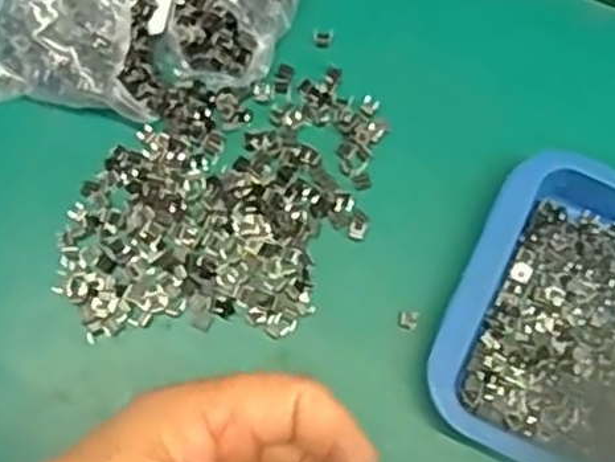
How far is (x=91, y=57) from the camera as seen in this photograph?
333mm

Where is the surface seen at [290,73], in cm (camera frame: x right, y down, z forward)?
(-0.8, -6.6, 35.6)

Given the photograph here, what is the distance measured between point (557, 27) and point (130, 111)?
0.606ft

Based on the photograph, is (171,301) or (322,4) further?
(322,4)

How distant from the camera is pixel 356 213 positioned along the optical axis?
34.3cm

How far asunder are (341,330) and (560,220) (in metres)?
0.098

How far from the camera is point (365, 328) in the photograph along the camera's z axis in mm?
336

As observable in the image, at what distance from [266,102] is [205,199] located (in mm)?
49

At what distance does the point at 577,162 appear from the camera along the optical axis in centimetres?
33.0

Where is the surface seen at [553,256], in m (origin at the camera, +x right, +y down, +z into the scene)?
(0.097, 0.010, 0.337)

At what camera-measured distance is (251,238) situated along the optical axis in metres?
0.335

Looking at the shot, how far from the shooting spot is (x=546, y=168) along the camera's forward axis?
327mm

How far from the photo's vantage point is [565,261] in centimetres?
33.7

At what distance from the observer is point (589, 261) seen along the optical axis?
338 millimetres

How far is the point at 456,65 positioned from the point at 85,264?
0.579 feet

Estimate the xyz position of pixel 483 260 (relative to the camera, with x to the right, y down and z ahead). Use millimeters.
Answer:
(66, 11, 319)

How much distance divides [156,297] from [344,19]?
0.144 m

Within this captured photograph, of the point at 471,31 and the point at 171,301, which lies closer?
the point at 171,301

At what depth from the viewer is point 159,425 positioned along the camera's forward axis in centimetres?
23.6

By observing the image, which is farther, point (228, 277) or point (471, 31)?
point (471, 31)

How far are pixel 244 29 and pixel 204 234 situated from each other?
0.276 ft
